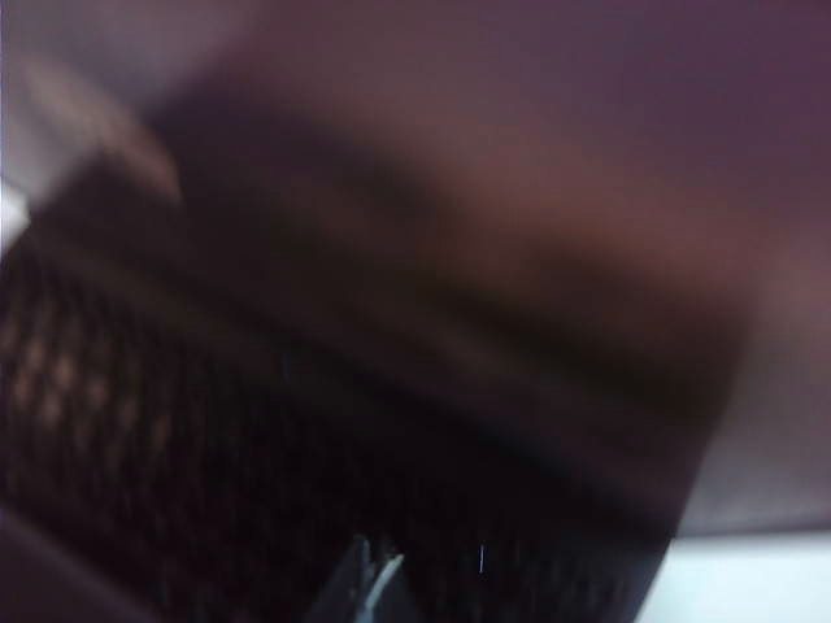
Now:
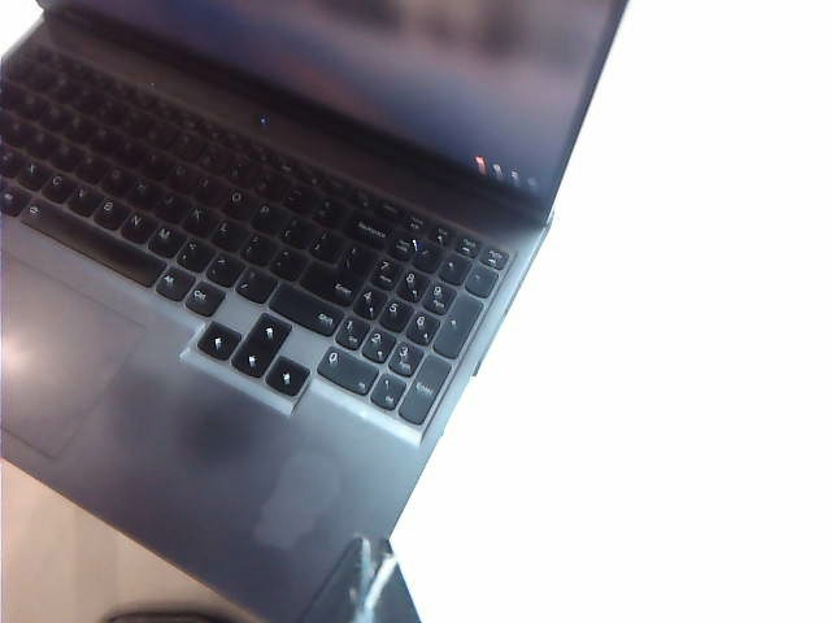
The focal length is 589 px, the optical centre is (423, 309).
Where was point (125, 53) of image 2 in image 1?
[120, 264]
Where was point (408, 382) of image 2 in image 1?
out of view
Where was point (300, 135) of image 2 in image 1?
[332, 386]
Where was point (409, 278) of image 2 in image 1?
[476, 617]
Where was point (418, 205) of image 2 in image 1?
[486, 499]
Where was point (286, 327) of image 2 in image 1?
out of view
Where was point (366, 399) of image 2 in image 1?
out of view
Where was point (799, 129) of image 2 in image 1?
out of view
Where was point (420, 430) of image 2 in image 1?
out of view
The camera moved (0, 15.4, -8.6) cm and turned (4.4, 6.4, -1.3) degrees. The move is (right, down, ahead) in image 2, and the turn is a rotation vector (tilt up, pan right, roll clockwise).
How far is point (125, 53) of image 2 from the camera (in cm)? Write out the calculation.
Same point in image 1: (120, 264)
Lens distortion: small
With the camera's turn undone = (120, 264) rotated by (-4.4, -6.4, 1.3) degrees = (33, 300)
Disparity in y = 300 - 53 = 247 px
Pixels from centre = 300 - 309 = -9 px
Depth = (focal length · move down - pixels from centre · move ahead) / disparity = (589 · 15.4 - (-9) · (-8.6)) / 247 = (9070.6 - 77.4) / 247 = 8993.2 / 247 = 36.4 cm
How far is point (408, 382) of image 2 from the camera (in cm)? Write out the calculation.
Same point in image 1: out of view, so can't triangulate
Depth ≈ 28.9 cm
